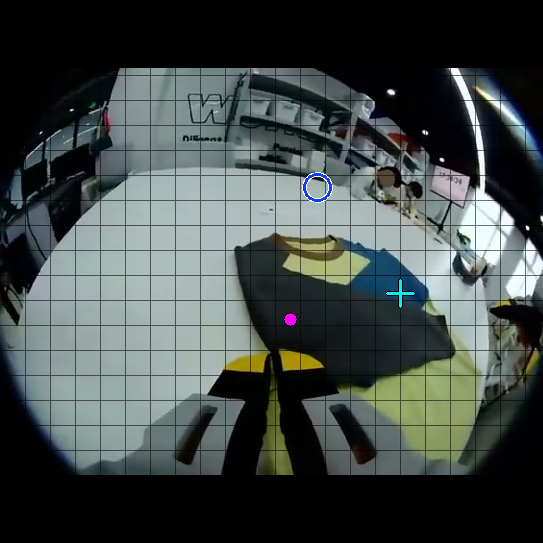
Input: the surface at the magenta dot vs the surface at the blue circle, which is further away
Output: the surface at the blue circle
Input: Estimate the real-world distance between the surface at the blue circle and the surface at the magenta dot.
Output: about 79.4 cm
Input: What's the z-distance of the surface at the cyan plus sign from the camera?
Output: about 24.3 cm
